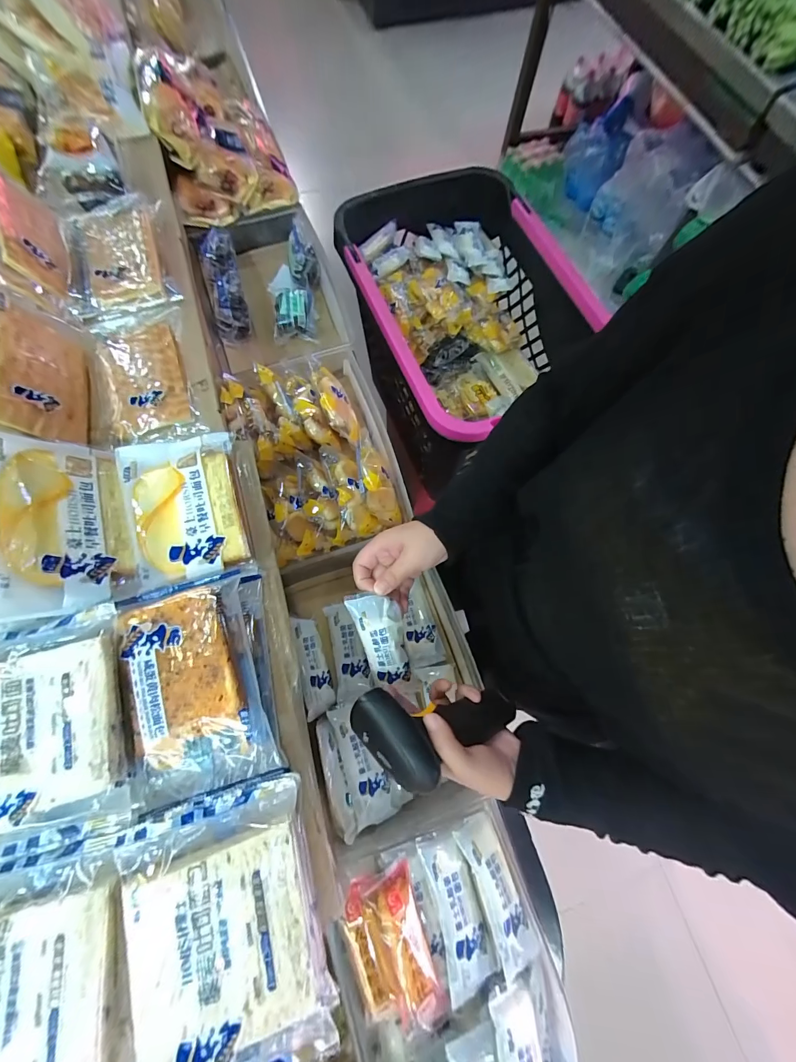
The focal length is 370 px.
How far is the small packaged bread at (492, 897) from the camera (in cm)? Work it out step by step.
Endpoints: (470, 816), (526, 969)
Actual size ≈ 16.0 cm
Size in pixels = sqrt((526 - 470)^2 + (969 - 816)^2) = 163 px
Depth = focal length * actual size / size in pixels = 370 * 16.0 / 163 = 36.3 cm
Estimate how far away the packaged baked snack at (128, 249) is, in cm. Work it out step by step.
Endpoints: (109, 200), (141, 312)
Actual size ≈ 13.0 cm
Size in pixels = sqrt((141 - 109)^2 + (312 - 200)^2) = 116 px
Depth = focal length * actual size / size in pixels = 370 * 13.0 / 116 = 41.5 cm
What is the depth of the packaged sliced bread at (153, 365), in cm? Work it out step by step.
Endpoints: (144, 310), (144, 441)
Actual size ≈ 13.7 cm
Size in pixels = 441 - 310 = 131 px
Depth = focal length * actual size / size in pixels = 370 * 13.7 / 131 = 38.7 cm
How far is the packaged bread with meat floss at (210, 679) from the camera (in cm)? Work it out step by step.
Endpoints: (163, 593), (210, 793)
Actual size ≈ 15.6 cm
Size in pixels = sqrt((210 - 163)^2 + (793 - 593)^2) = 205 px
Depth = focal length * actual size / size in pixels = 370 * 15.6 / 205 = 28.2 cm
